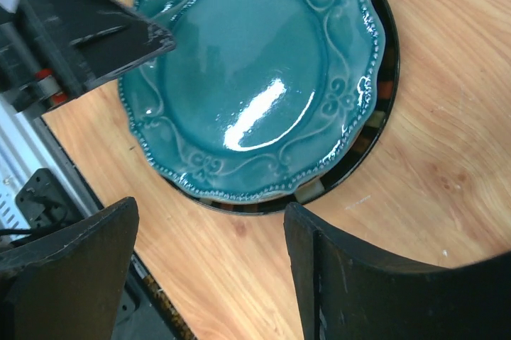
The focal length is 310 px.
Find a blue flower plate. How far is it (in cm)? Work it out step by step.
Pixel: (248, 105)
Opposite edges: (123, 102), (375, 102)
Size in pixels = 375 − 123 = 252 px
Real size ≈ 19.5 cm
Depth = focal length × real size / size in pixels = 310 × 19.5 / 252 = 24.0 cm
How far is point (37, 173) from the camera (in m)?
0.36
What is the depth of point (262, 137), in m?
0.24
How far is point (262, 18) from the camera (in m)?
0.23
